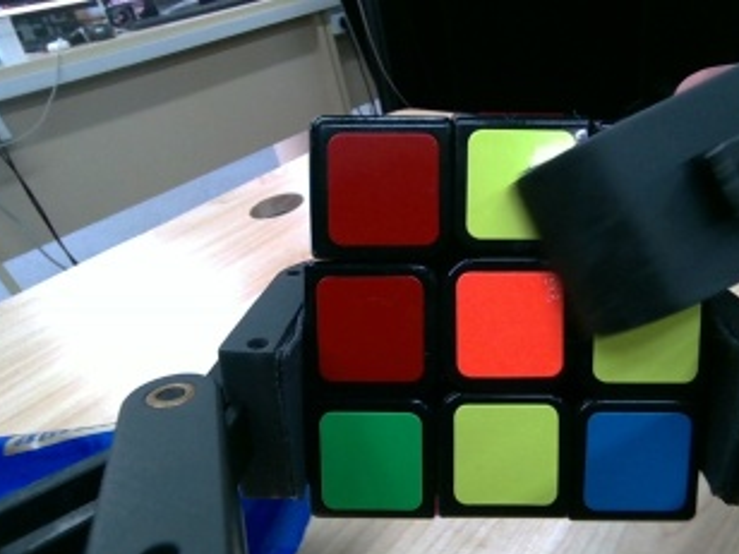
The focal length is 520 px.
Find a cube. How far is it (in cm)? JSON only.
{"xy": [500, 324], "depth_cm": 7.6}
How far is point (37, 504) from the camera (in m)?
0.06
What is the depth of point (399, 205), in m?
0.07
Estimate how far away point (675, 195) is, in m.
0.08
